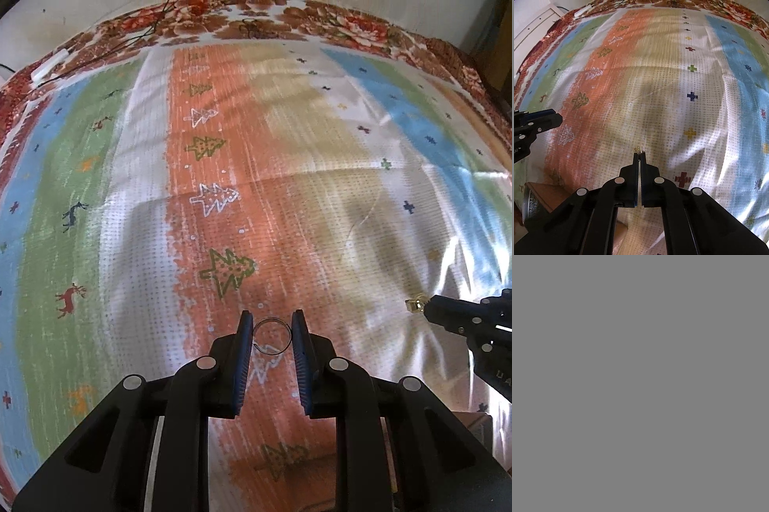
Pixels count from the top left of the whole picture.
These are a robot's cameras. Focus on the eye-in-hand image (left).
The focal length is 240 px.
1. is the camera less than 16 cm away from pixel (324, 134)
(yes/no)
No
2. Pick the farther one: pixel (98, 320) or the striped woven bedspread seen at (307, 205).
striped woven bedspread seen at (307, 205)
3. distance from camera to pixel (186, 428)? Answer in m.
0.049
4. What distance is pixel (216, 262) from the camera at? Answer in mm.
180
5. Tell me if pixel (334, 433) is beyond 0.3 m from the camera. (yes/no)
No
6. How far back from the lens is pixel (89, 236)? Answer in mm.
178
